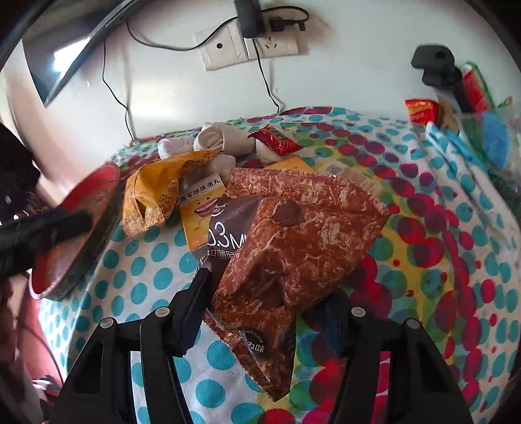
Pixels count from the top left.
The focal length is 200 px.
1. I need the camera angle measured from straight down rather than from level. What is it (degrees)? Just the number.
42
